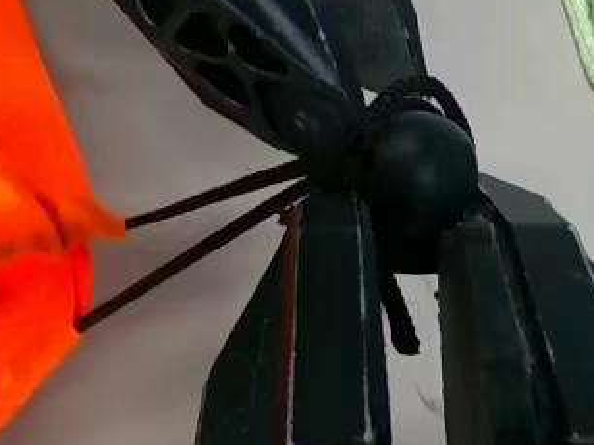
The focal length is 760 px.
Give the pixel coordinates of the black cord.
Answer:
(404, 174)

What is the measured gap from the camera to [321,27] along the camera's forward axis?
0.351 ft

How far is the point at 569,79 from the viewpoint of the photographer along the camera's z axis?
40.0 centimetres

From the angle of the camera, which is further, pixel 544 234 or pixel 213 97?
pixel 213 97

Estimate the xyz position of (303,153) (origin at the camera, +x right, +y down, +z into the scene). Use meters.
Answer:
(0.001, -0.010, 0.111)

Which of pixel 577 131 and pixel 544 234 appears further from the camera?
pixel 577 131

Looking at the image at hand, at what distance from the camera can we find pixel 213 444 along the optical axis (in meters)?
0.064

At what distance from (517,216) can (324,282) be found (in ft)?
0.077

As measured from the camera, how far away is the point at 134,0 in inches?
4.58

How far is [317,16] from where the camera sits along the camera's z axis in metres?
0.107

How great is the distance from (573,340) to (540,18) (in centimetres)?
39.0

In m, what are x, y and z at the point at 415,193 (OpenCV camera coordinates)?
(0.014, -0.004, 0.090)

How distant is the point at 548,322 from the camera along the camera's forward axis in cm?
6.7

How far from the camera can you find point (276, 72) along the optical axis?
109 mm

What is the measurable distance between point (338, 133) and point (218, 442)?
5.2cm

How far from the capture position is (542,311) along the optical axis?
6.8 centimetres

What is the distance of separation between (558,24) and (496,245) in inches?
15.25
